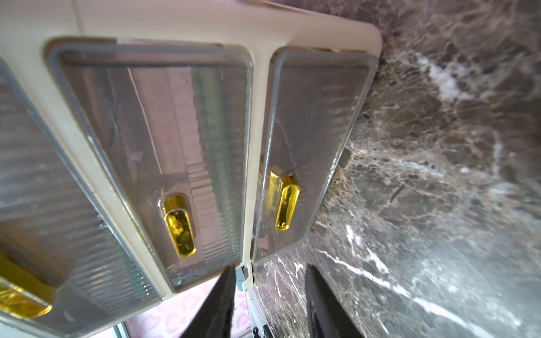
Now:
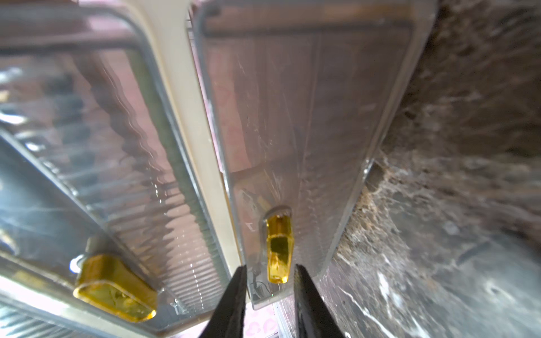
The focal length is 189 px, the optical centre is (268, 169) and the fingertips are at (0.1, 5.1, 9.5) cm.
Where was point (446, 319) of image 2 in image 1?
[385, 239]
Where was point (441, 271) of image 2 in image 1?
[382, 210]
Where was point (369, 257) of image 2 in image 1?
[340, 216]
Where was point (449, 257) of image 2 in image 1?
[386, 199]
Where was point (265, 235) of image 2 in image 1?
[279, 190]
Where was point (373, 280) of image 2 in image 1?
[343, 232]
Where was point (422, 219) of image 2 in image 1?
[372, 179]
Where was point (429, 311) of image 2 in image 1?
[376, 239]
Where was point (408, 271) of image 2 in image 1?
[364, 217]
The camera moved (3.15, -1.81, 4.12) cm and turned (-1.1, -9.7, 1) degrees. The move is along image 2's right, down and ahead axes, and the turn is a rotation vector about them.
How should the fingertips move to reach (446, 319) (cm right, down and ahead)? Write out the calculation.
Same point in image 1: (385, 239)
Lens distortion: small
Without the rotation = (385, 239) rotated by (1.1, 9.7, -1) degrees = (435, 241)
Disparity in y = 241 - 319 = -78 px
Pixels from centre = 241 - 169 = 72 px
Depth = (focal length * move down - pixels from centre * move ahead) / disparity = (189 * (-1.81) - 72 * 4.12) / (-78) = (-342.09 - 296.64) / (-78) = -638.73 / (-78) = 8.2 cm
Right of the camera ≈ 7.7 cm
Down from the camera ≈ 6.1 cm
Offset = (right, down, depth) - fingertips = (7.7, 6.1, 8.2) - (0.1, 5.1, 9.5) = (7.6, 1.0, -1.3) cm
Would the fingertips close on that exact spot? no
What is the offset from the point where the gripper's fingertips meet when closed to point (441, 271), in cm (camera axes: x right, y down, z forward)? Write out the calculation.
Same point in image 1: (382, 210)
Lens distortion: small
Without the rotation = (382, 210) rotated by (1.1, 9.7, -1) degrees = (431, 209)
Disparity in y = 209 - 271 = -62 px
Pixels from centre = 209 - 169 = 40 px
Depth = (focal length * move down - pixels from centre * move ahead) / disparity = (189 * (-1.81) - 40 * 4.12) / (-62) = (-342.09 - 164.8) / (-62) = -506.89 / (-62) = 8.2 cm
Right of the camera ≈ 7.5 cm
Down from the camera ≈ 4.1 cm
Offset = (right, down, depth) - fingertips = (7.5, 4.1, 8.2) - (0.1, 5.1, 9.5) = (7.4, -1.0, -1.3) cm
Would the fingertips close on that exact spot? no
